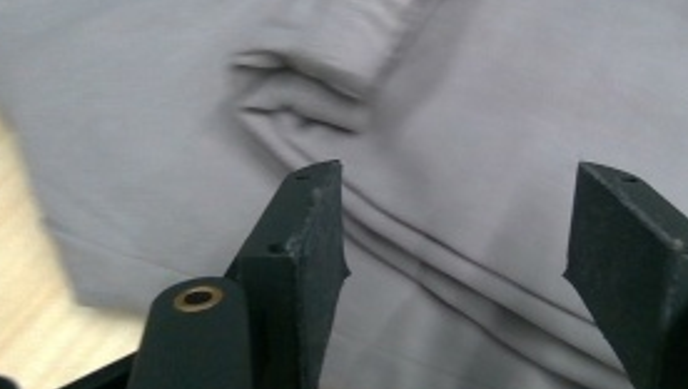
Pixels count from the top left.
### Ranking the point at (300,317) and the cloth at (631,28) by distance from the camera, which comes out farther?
The cloth at (631,28) is further away.

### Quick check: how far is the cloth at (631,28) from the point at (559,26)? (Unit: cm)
It comes to 2.5 centimetres.

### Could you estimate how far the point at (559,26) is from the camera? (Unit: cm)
That's 17.4 centimetres.

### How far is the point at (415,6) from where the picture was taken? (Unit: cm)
Looks like 15.5 centimetres.

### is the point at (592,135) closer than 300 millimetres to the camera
yes

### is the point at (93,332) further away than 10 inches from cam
no

